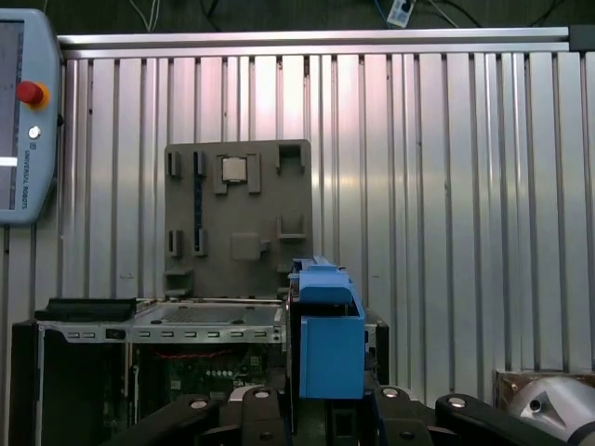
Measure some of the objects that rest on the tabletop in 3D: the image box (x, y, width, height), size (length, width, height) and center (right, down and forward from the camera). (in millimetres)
- gray plastic tray: [165, 140, 147, 157]; [216, 204, 147]; [-84, -9, 454] mm

